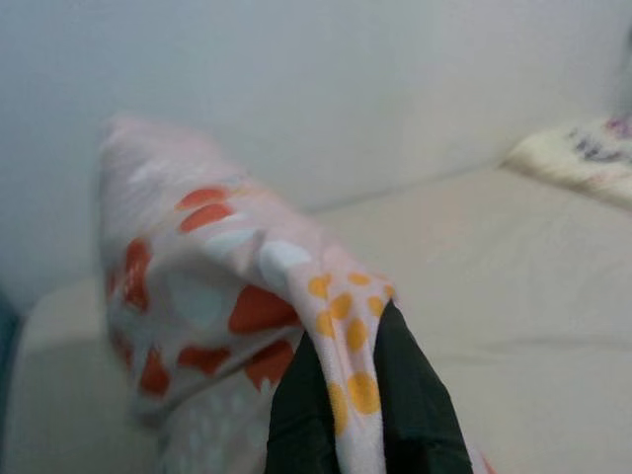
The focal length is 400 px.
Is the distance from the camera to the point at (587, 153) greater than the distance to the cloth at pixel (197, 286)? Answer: yep
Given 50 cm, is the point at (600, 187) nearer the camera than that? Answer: nope
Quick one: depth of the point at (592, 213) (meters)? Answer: 0.906 m from the camera.
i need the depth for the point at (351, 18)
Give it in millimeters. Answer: Maybe 791 mm.
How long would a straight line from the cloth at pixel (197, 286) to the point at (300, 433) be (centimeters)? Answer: About 9.2 cm.
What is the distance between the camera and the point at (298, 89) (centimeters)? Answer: The camera is 80.7 cm from the point at (298, 89).
